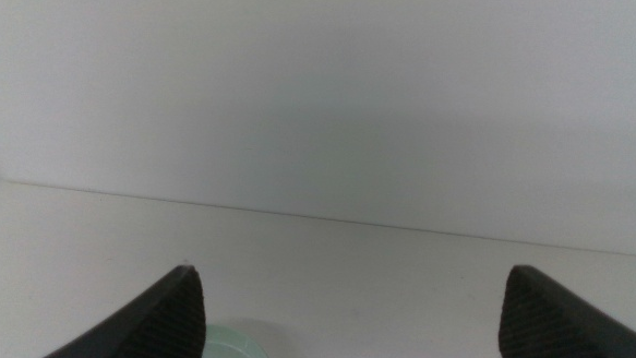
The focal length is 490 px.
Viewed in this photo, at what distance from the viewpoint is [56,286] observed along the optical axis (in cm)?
63.6

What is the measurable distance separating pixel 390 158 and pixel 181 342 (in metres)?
0.495

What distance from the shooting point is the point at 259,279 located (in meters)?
0.611

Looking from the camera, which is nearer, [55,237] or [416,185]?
[416,185]

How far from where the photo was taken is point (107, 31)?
0.568 m

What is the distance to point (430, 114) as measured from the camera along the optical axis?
1.739ft

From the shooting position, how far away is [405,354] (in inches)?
20.18

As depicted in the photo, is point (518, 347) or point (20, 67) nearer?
point (518, 347)

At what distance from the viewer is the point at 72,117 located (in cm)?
67.5

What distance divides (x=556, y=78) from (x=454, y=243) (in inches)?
9.54

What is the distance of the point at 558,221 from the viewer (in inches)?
22.88

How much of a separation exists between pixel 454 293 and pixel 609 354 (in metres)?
0.511

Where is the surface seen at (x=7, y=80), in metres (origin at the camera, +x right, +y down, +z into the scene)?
(-0.416, -0.132, 0.662)

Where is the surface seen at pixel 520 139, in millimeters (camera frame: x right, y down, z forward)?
(214, -42, 522)

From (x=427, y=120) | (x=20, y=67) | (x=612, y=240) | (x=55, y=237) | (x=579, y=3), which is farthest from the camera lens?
(x=55, y=237)

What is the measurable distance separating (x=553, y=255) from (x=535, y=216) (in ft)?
0.182

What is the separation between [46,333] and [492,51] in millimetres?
578

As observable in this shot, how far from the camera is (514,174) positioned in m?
0.553

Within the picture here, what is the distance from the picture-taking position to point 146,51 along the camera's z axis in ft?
1.877

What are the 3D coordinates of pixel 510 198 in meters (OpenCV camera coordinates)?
(0.224, 0.022, 0.577)

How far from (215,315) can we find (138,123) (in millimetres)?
271

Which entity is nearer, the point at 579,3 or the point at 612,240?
the point at 579,3

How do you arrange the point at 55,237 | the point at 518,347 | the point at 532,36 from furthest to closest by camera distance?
the point at 55,237
the point at 532,36
the point at 518,347
